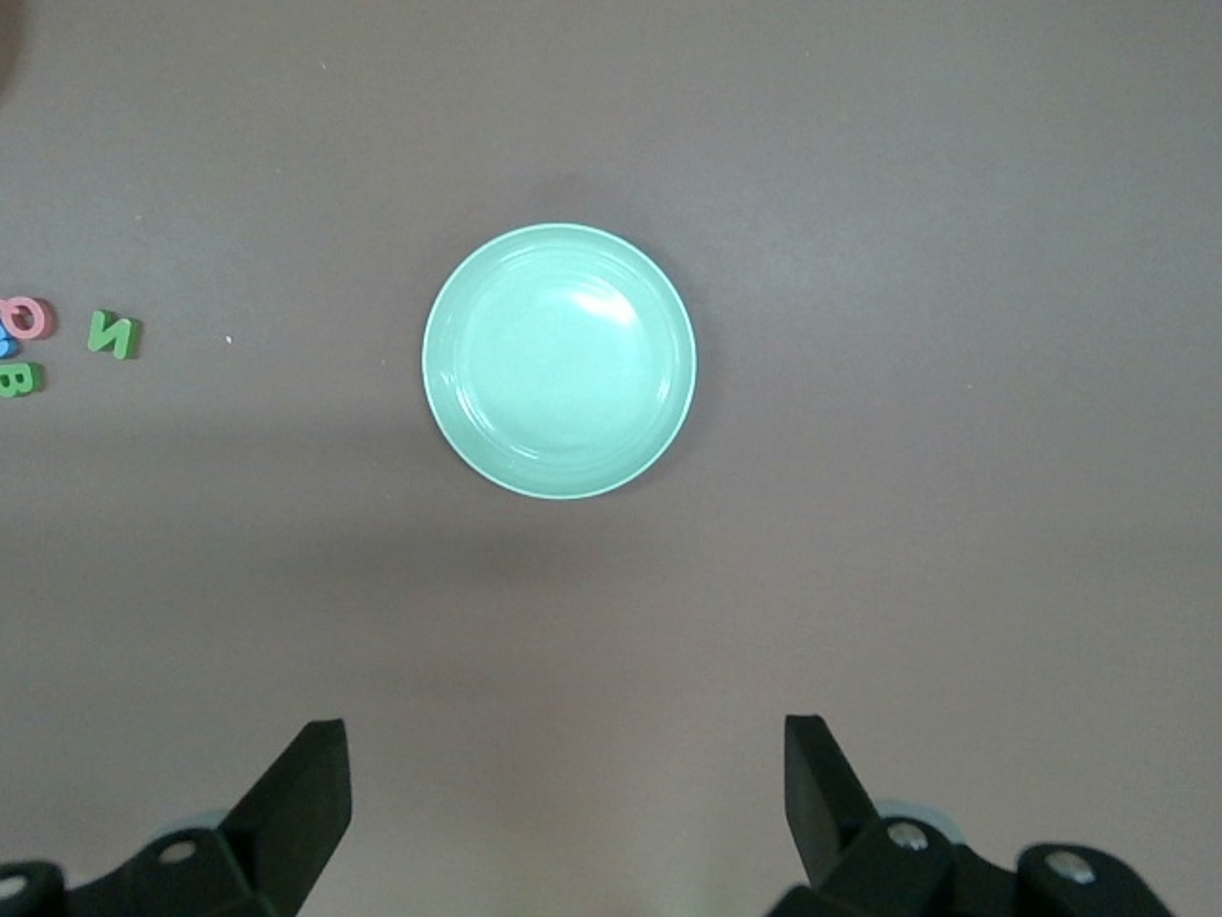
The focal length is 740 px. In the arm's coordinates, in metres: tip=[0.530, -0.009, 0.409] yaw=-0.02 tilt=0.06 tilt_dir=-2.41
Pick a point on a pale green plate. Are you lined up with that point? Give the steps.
Pale green plate: at (558, 335)
Where the gripper would land: (619, 457)
Gap right in the image ~ -0.045 m
Gap up in the image ~ 0.091 m
Image right, in the arm's axes = (cos(yaw), sin(yaw)) = (cos(-0.02), sin(-0.02)) = (1.000, -0.020)
Image up, in the arm's axes = (-sin(yaw), cos(yaw)) = (0.020, 1.000)
Move = gap right * image right + gap up * image up = -0.045 * (1.000, -0.020) + 0.091 * (0.020, 1.000) = (-0.043, 0.092) m
Target = tip + move = (0.530, -0.009) + (-0.043, 0.092) = (0.487, 0.083) m
Length of the move = sqrt((-0.043)**2 + 0.092**2) = 0.102 m
Lined up (within 0.02 m)? 0.102 >= 0.02, so no
